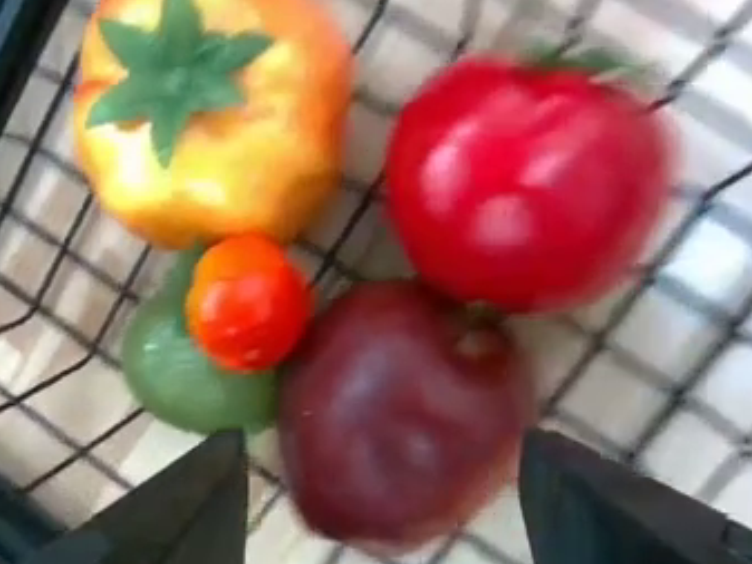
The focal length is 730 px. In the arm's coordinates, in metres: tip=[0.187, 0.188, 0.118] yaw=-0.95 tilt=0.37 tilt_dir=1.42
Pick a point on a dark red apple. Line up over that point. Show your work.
Dark red apple: pixel (407, 380)
Spot straight below the gripper: (440, 386)
Offset right in the image ≈ -0.009 m
Offset up in the image ≈ 0.001 m
Image right, in the arm's axes = (cos(yaw), sin(yaw)) = (cos(-0.95), sin(-0.95)) = (0.582, -0.813)
Image up, in the arm's axes = (-sin(yaw), cos(yaw)) = (0.813, 0.582)
Move = offset right × image right + offset up × image up = -0.009 × (0.582, -0.813) + 0.001 × (0.813, 0.582) = (-0.004, 0.008) m
Target = tip + move = (0.187, 0.188) + (-0.004, 0.008) = (0.183, 0.196) m
Distance to move = √((-0.004)² + 0.008²) = 0.009 m
Lined up already (within 0.02 m)? 0.009 < 0.02, so yes
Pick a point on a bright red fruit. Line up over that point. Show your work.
Bright red fruit: pixel (529, 150)
Spot straight below the gripper: (440, 386)
Offset right in the image ≈ 0.019 m
Offset up in the image ≈ 0.054 m
Image right, in the arm's axes = (cos(yaw), sin(yaw)) = (cos(-0.95), sin(-0.95)) = (0.582, -0.813)
Image up, in the arm's axes = (-sin(yaw), cos(yaw)) = (0.813, 0.582)
Move = offset right × image right + offset up × image up = 0.019 × (0.582, -0.813) + 0.054 × (0.813, 0.582) = (0.055, 0.016) m
Target = tip + move = (0.187, 0.188) + (0.055, 0.016) = (0.242, 0.204) m
Distance to move = √(0.055² + 0.016²) = 0.057 m
Lined up already (within 0.02 m)? 0.057 ≥ 0.02, so no
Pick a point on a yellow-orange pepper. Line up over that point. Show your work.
Yellow-orange pepper: pixel (217, 61)
Spot straight below the gripper: (440, 386)
Offset right in the image ≈ -0.053 m
Offset up in the image ≈ 0.079 m
Image right, in the arm's axes = (cos(yaw), sin(yaw)) = (cos(-0.95), sin(-0.95)) = (0.582, -0.813)
Image up, in the arm's axes = (-sin(yaw), cos(yaw)) = (0.813, 0.582)
Move = offset right × image right + offset up × image up = -0.053 × (0.582, -0.813) + 0.079 × (0.813, 0.582) = (0.033, 0.089) m
Target = tip + move = (0.187, 0.188) + (0.033, 0.089) = (0.220, 0.277) m
Distance to move = √(0.033² + 0.089²) = 0.095 m
Lined up already (within 0.02 m)? 0.095 ≥ 0.02, so no
